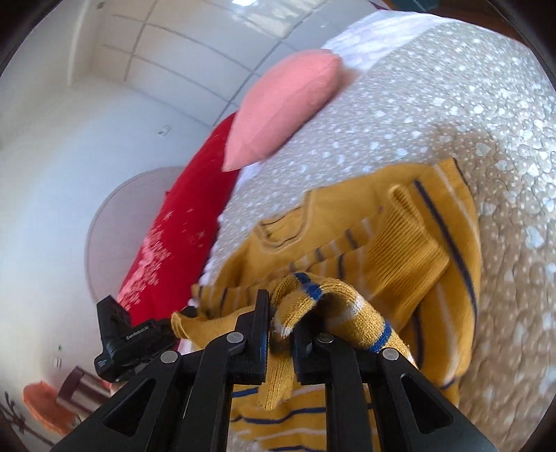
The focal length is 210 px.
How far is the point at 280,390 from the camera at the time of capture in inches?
3.67

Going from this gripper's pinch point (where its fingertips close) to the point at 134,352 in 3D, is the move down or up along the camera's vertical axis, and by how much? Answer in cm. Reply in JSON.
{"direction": "down", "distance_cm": 10.1}

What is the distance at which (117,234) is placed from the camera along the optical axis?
1.214 meters

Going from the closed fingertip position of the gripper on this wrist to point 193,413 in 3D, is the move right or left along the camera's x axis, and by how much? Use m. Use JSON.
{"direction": "left", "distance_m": 0.024}

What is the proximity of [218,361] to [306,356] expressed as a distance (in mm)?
33

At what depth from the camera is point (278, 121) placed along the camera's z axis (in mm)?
436

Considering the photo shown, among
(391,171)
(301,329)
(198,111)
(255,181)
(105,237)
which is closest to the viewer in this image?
(301,329)

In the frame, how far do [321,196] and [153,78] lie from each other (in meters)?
2.465

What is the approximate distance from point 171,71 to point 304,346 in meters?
2.450

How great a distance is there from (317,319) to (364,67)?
55.2 cm

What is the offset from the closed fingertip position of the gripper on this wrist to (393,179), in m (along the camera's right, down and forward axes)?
(0.116, -0.096, 0.052)

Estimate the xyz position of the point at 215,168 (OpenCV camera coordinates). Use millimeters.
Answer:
(-219, -269, 754)

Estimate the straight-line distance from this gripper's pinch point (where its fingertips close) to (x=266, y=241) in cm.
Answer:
20.8

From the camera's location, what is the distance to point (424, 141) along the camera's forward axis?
0.572 ft

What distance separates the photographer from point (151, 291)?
529 millimetres

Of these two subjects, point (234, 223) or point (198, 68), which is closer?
point (234, 223)

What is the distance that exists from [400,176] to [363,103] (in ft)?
0.699

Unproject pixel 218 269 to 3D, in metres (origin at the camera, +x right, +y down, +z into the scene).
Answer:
(-0.141, 0.076, 0.527)

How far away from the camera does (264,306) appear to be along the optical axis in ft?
0.335

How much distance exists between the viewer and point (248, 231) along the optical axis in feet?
1.541

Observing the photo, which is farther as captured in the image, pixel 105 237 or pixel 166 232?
pixel 105 237

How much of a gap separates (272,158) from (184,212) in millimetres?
317

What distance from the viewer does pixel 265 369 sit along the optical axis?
68mm

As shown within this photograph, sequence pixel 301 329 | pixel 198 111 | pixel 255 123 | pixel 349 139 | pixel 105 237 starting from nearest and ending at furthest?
pixel 301 329
pixel 349 139
pixel 255 123
pixel 105 237
pixel 198 111

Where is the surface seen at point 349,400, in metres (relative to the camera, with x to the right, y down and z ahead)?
(0.022, 0.047, 0.046)

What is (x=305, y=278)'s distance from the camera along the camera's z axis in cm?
10.2

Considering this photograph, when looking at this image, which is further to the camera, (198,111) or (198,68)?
(198,111)
